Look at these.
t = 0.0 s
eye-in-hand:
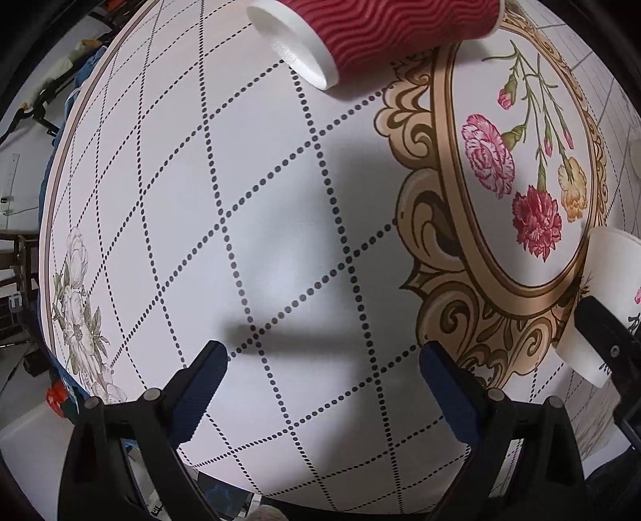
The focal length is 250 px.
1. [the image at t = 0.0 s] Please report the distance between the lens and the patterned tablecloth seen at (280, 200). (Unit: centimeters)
11.8
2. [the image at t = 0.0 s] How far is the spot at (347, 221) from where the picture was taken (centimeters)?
11.7
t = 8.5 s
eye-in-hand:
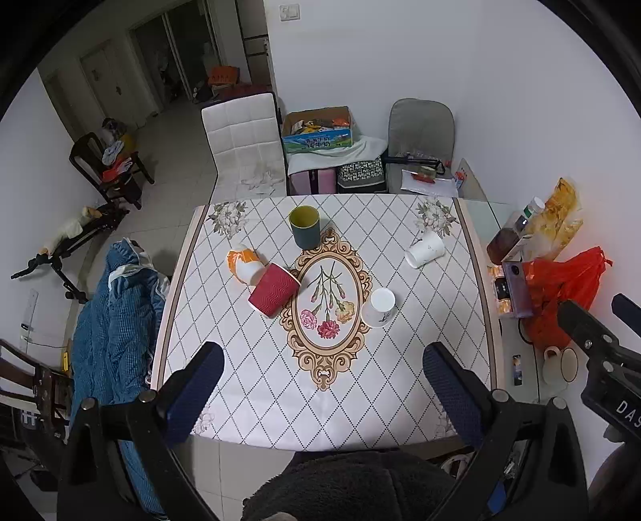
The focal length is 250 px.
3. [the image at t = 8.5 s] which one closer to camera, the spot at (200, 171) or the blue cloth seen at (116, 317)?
blue cloth seen at (116, 317)
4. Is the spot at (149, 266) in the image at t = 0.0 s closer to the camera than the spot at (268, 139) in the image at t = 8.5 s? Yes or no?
Yes.
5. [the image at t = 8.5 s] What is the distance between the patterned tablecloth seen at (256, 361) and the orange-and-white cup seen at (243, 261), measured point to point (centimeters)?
23.6
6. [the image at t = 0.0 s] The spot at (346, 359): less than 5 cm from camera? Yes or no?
No.
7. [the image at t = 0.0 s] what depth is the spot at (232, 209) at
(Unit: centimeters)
12.1
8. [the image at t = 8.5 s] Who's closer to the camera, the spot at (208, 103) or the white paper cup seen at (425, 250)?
white paper cup seen at (425, 250)
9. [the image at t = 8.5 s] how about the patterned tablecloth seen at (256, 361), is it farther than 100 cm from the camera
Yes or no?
No.
